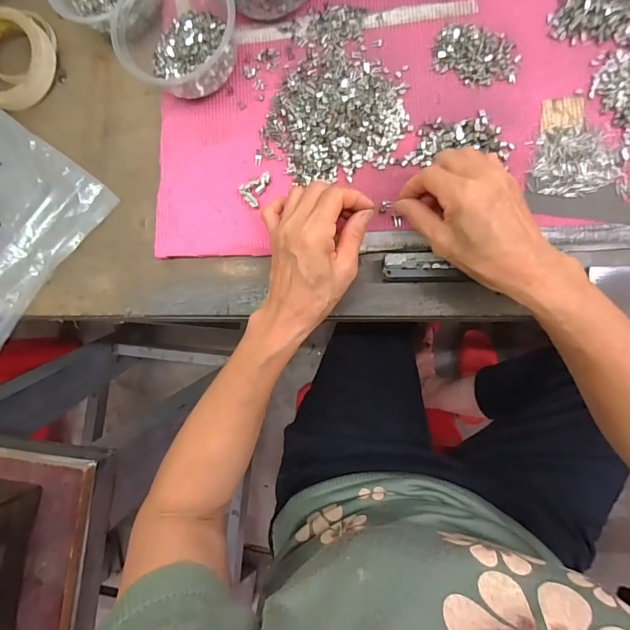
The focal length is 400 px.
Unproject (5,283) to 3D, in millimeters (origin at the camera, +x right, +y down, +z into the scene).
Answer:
(-333, -34, 411)

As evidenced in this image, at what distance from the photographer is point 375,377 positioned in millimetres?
591

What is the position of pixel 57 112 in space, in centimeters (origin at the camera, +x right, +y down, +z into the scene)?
(-28.1, -22.1, 41.2)

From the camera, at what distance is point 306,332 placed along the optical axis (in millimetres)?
325

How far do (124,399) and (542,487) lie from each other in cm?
101.9

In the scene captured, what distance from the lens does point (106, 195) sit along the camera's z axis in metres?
0.404

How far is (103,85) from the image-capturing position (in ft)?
1.369

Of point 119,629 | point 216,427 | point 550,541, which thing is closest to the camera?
point 119,629

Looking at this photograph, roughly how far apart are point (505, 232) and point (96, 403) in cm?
98.0

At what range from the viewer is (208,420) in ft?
1.109

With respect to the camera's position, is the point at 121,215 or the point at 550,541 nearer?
the point at 121,215

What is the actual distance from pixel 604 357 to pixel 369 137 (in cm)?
26.1

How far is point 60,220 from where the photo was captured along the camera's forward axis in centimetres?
40.7

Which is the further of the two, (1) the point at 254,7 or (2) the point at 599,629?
(1) the point at 254,7

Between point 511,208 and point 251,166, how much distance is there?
23.5cm

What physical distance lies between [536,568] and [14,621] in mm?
501

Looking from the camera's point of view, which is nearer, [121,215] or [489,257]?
[489,257]

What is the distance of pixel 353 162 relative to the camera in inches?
14.66

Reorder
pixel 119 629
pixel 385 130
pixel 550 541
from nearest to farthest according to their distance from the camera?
pixel 119 629
pixel 385 130
pixel 550 541

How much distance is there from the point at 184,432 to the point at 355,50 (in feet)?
1.287

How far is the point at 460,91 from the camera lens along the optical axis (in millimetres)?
370

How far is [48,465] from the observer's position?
428mm

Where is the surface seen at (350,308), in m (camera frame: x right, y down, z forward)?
(0.033, -0.007, 0.381)
